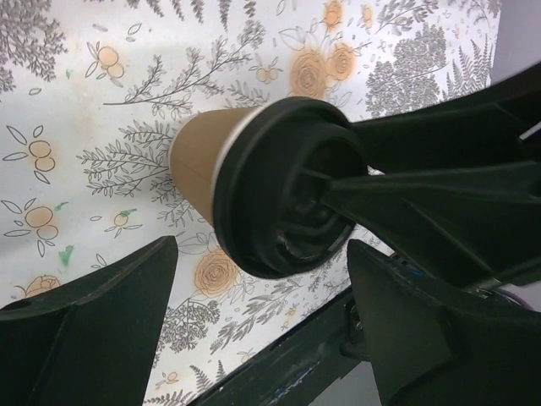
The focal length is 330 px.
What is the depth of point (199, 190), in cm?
15.4
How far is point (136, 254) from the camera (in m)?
0.117
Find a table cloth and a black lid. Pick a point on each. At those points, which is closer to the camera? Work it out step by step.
Table cloth: at (104, 78), depth: about 18.1 cm
Black lid: at (275, 228), depth: about 12.8 cm
Comparison: 12.8 < 18.1
Closer: black lid
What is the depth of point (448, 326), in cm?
7.0
